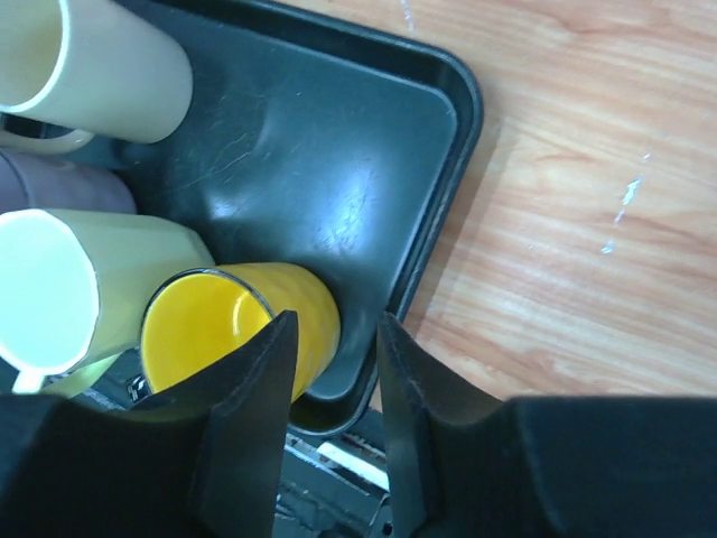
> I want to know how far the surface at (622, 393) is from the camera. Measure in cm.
Around 23.8 centimeters.
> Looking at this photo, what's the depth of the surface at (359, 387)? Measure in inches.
Around 10.9 inches.
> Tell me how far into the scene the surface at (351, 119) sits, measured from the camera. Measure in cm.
Around 27.0 centimeters.
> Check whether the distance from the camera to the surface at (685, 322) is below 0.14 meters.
No.
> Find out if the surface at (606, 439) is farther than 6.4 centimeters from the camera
No.
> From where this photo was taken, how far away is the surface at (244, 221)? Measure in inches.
Around 11.8 inches.
